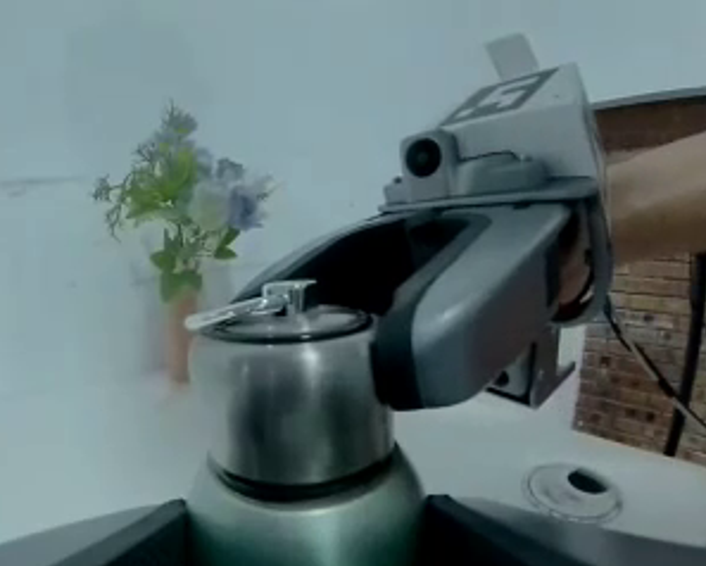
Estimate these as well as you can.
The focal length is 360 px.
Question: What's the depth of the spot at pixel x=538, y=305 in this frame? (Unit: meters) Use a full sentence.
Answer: The spot at pixel x=538, y=305 appears at a camera distance of 0.096 m.

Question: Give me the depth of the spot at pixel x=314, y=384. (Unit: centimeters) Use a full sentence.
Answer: Along the camera's viewing axis, the spot at pixel x=314, y=384 is 7.8 cm out.

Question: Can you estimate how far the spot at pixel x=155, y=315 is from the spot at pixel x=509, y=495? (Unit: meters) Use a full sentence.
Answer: The actual distance between the spot at pixel x=509, y=495 and the spot at pixel x=155, y=315 is close to 0.486 m.

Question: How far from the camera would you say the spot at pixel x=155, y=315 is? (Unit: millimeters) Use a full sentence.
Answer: Along the camera's viewing axis, the spot at pixel x=155, y=315 is 474 mm out.

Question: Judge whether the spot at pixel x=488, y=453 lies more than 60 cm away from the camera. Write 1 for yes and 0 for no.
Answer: 0

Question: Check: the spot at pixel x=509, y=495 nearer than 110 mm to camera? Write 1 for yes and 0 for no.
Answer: 0

